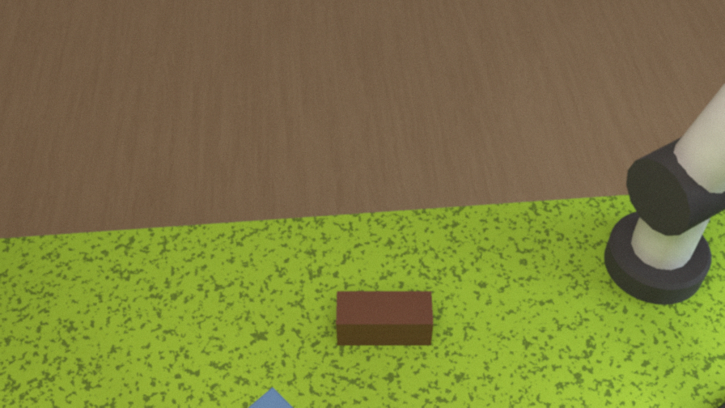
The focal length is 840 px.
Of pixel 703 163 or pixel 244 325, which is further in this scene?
pixel 244 325

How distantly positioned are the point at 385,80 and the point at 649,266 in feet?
4.64

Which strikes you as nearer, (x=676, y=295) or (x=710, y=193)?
(x=710, y=193)

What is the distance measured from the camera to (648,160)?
29.26 inches

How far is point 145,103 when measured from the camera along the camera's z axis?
2.13 metres

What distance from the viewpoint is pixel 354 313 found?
79.2 cm

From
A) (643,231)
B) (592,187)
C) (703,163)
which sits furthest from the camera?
(592,187)

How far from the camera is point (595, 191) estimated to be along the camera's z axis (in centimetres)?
192.6

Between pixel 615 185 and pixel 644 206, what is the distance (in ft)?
3.96

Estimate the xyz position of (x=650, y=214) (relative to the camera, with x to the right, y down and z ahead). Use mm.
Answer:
(266, 10, 772)

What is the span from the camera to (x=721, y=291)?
0.85m

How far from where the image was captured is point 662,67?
219.6 centimetres

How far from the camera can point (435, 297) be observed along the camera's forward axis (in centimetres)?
85.0

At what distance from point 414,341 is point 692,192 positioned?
288 mm

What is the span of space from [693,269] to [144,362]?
54.5cm

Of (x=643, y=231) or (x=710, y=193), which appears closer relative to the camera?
(x=710, y=193)

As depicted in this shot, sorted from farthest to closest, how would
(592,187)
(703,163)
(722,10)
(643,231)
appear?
(722,10) → (592,187) → (643,231) → (703,163)

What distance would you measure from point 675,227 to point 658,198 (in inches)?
1.17

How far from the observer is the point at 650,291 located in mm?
826

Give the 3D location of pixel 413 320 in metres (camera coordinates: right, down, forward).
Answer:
(0.048, 0.110, 0.787)

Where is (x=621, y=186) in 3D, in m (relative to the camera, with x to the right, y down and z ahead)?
(0.600, -0.040, 1.935)

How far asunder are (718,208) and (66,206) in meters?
1.53

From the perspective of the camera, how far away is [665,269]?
0.83 m
